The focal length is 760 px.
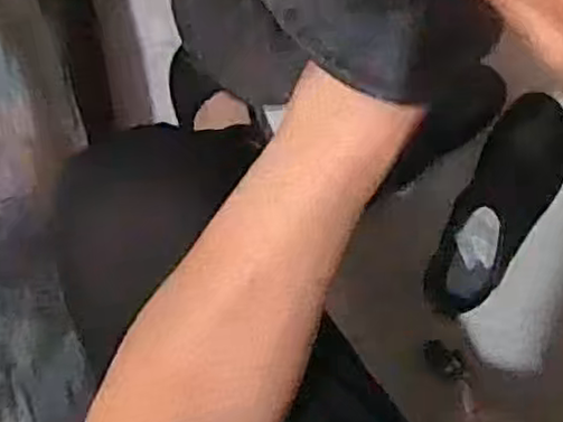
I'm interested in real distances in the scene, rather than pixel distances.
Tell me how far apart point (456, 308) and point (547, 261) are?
0.121m

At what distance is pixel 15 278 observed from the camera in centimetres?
61.4

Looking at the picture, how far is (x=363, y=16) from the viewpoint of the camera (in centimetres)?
30.3

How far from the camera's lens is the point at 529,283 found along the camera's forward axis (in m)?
0.839

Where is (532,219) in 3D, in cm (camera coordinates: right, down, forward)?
(28.5, 1.0, 83.6)

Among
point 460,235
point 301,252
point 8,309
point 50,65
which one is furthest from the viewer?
point 460,235

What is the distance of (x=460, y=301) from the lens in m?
0.820

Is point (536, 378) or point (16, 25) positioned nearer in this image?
point (16, 25)

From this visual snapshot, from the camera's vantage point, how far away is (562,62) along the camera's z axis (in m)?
0.263

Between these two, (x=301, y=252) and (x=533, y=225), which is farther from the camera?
(x=533, y=225)

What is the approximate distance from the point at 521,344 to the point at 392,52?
0.618 metres

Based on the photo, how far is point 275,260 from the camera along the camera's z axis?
0.346 m

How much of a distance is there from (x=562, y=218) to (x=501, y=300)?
0.380 feet

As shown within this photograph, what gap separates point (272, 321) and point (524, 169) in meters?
0.557

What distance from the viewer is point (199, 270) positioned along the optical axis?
35.6 cm

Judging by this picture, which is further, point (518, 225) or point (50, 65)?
point (518, 225)

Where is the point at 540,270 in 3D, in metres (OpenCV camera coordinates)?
(0.296, 0.068, 0.839)

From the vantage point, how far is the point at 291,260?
1.133 ft

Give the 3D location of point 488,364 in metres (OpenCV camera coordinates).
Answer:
(0.236, 0.175, 0.836)

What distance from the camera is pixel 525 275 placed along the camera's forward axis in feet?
2.752

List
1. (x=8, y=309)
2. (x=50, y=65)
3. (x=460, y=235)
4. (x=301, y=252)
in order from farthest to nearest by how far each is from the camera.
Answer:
1. (x=460, y=235)
2. (x=50, y=65)
3. (x=8, y=309)
4. (x=301, y=252)

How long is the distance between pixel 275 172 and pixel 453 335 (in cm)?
55.2
